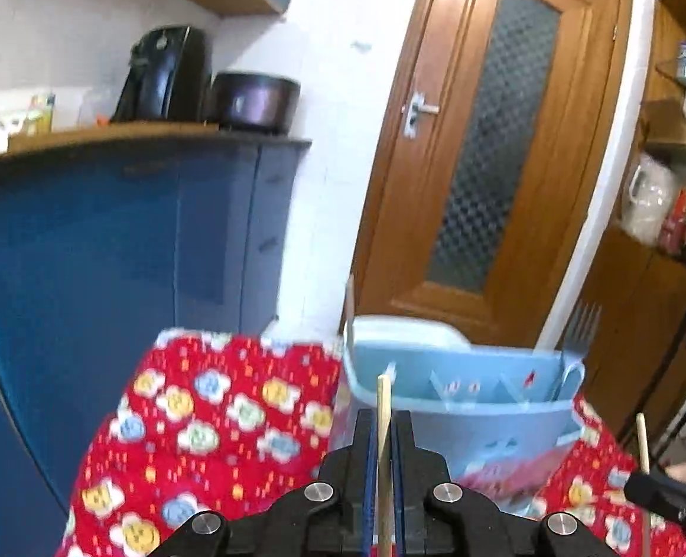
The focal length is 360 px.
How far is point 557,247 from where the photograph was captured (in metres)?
1.288

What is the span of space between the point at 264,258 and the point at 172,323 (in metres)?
0.574

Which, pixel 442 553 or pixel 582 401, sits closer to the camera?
pixel 442 553

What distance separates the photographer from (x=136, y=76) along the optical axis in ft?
2.300

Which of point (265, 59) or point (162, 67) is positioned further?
point (265, 59)

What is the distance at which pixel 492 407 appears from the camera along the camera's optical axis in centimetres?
17.9

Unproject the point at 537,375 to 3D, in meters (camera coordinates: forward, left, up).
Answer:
(0.256, -0.156, -0.075)

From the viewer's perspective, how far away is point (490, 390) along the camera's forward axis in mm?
253

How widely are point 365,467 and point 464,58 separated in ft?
4.675

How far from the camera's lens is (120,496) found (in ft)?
0.677

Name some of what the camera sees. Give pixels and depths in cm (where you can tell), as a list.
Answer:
- wooden door [490, 146]: 122.8 cm
- box [484, 411]: 17.6 cm
- wooden chopstick [383, 488]

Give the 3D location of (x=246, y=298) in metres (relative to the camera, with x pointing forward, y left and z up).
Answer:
(1.221, 0.332, -0.063)

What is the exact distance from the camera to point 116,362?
0.571 m

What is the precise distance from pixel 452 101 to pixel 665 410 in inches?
47.39

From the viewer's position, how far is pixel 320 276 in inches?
60.70

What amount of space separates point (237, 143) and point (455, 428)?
86.7cm

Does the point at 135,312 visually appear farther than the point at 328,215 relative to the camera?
No

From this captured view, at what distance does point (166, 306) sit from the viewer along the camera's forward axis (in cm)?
73.0
